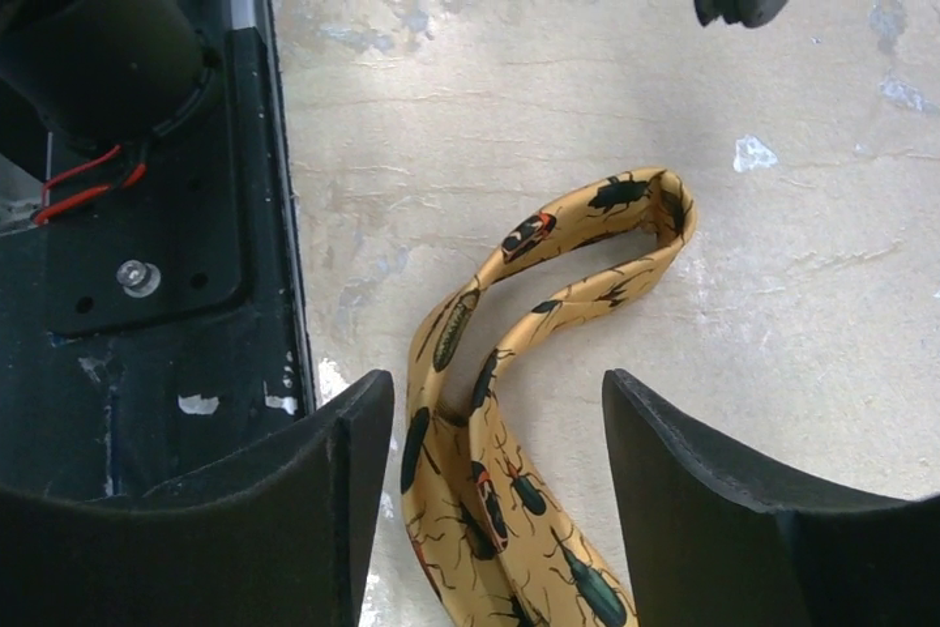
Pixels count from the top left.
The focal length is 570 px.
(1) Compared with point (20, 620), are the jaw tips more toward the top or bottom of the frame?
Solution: top
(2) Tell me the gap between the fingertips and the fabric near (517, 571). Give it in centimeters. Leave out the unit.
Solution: 5.4
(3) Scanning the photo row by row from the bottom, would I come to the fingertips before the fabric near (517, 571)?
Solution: no
